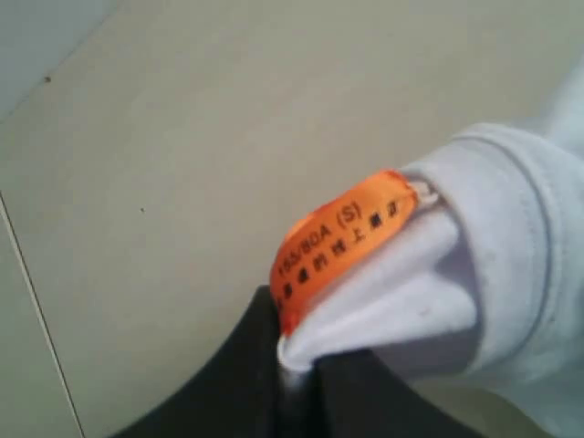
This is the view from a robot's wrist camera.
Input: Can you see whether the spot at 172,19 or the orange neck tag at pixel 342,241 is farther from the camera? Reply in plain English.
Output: That's the spot at 172,19.
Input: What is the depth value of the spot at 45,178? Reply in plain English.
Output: 50.1 cm from the camera.
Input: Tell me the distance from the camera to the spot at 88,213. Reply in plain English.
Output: The depth is 46.9 cm.
